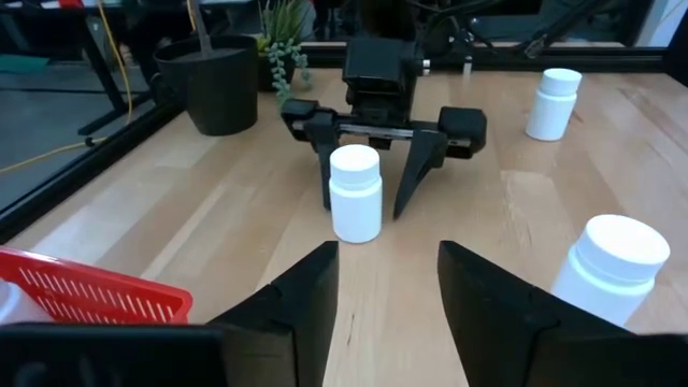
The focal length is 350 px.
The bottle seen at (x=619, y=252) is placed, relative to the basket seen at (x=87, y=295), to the right in this shot.
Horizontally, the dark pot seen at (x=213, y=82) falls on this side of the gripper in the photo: left
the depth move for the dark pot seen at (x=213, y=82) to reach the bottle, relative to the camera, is closer
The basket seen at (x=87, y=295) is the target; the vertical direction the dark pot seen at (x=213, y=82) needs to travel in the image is down.
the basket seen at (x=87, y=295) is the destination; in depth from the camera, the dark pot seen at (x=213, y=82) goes closer
